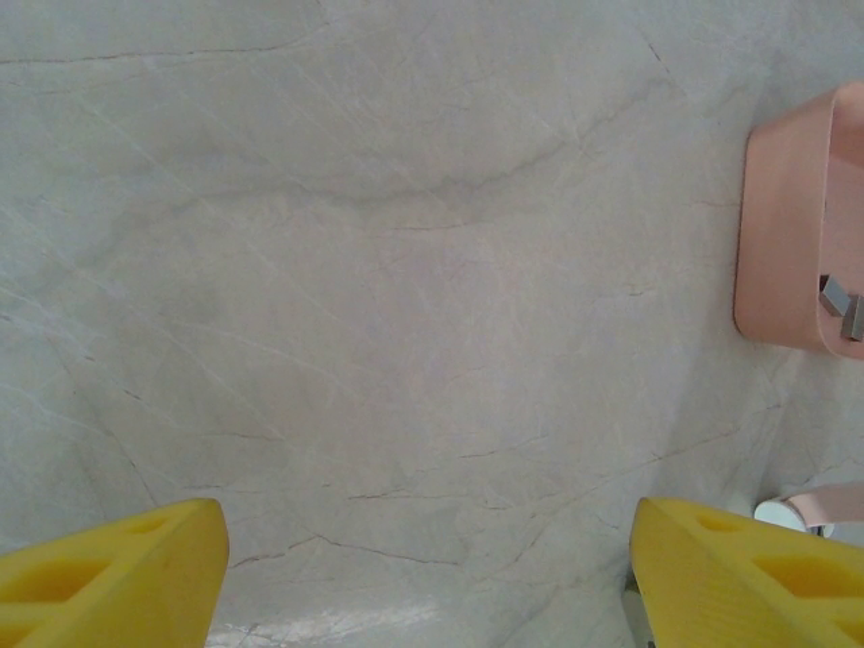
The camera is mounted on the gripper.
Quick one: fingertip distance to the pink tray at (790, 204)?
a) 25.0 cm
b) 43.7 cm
a
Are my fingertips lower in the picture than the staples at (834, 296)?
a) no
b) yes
b
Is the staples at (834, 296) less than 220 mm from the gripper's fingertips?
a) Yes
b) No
b
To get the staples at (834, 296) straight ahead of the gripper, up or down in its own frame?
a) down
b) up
a
